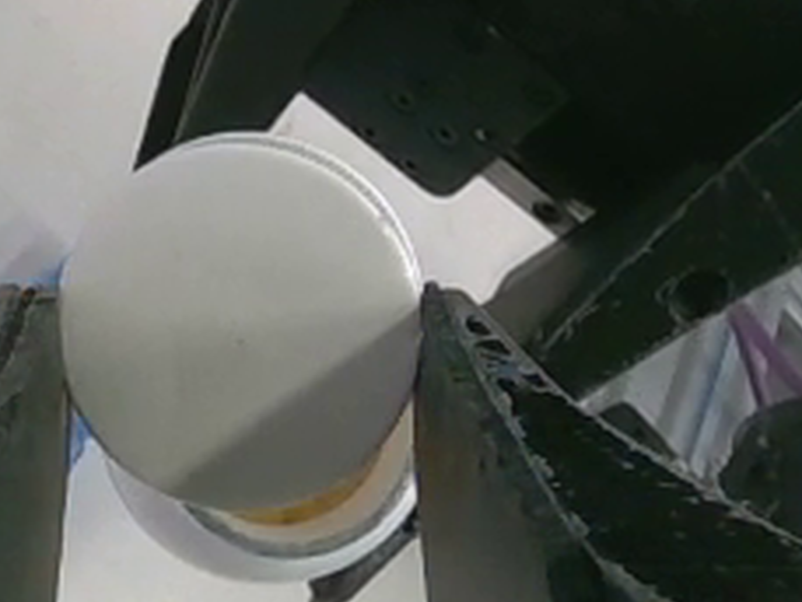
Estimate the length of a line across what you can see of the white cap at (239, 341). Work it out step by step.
Actual size ≈ 3.9 cm
Endpoints: (239, 138), (239, 509)
Size in pixels = 509 - 138 = 371 px
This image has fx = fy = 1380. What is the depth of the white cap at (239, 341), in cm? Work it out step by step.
Depth = focal length × actual size / size in pixels = 1380 × 3.9 / 371 = 14.5 cm
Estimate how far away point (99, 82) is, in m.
0.475
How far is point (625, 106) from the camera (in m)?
0.218
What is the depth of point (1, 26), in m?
0.460
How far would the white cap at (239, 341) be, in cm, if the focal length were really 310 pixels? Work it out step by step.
Depth = focal length × actual size / size in pixels = 310 × 3.9 / 371 = 3.3 cm
